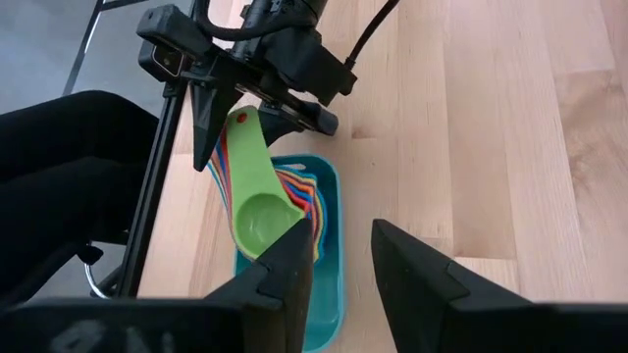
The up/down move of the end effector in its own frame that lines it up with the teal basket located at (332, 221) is 9.5 cm down.
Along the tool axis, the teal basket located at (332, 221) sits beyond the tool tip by 17.7 cm.
